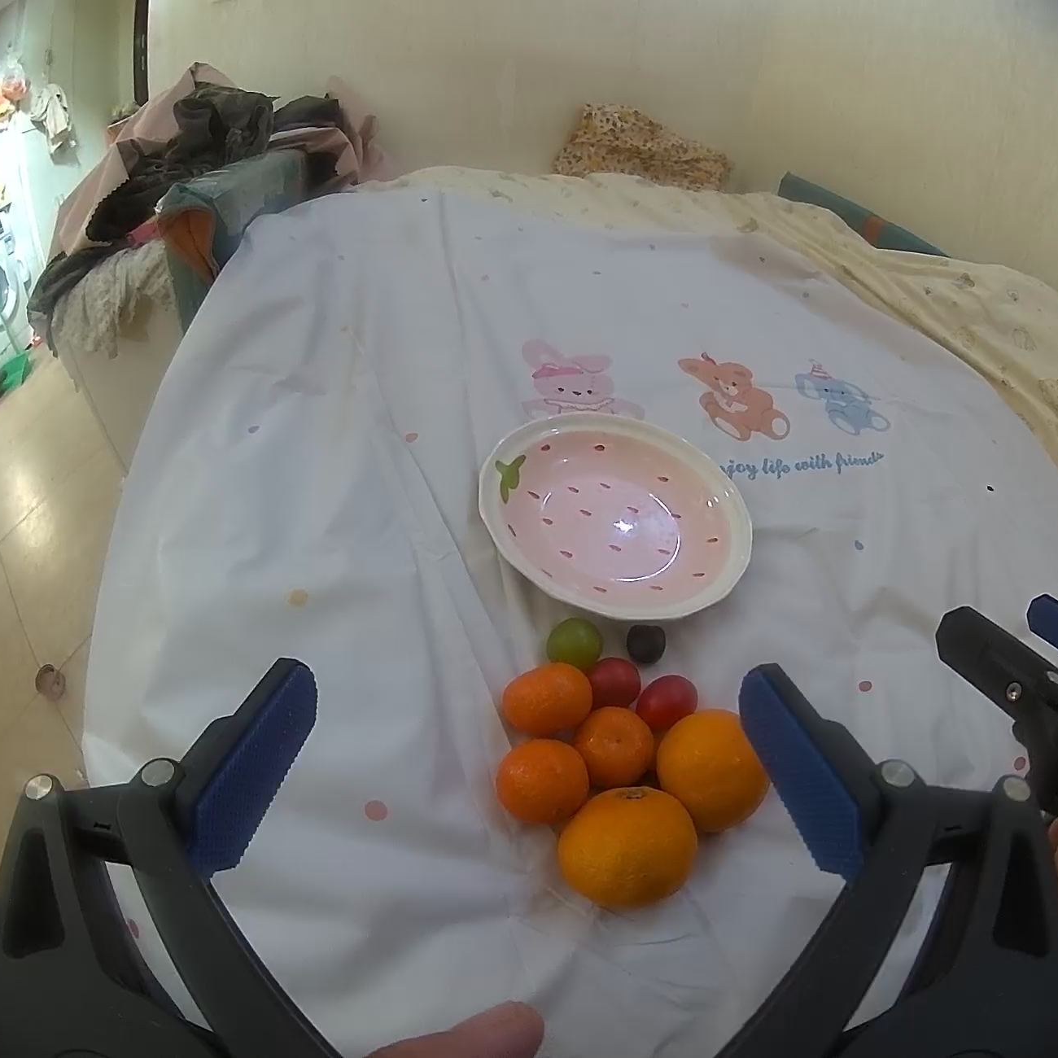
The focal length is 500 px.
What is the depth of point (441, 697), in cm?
24.7
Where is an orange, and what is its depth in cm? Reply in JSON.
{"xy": [706, 762], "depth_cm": 20.5}
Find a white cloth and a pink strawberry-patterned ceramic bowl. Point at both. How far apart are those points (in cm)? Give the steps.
White cloth: at (335, 395), depth ≈ 40.1 cm
Pink strawberry-patterned ceramic bowl: at (615, 516), depth ≈ 37.1 cm
Gap in the image plane ≈ 25.4 cm
Depth gap = 40.1 − 37.1 = 3.0 cm
Straight-line distance = √(gap in the image plane² + depth gap²) = √(25.4² + 3.0²) = 25.6 cm
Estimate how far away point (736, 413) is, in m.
0.463
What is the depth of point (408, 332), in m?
0.476
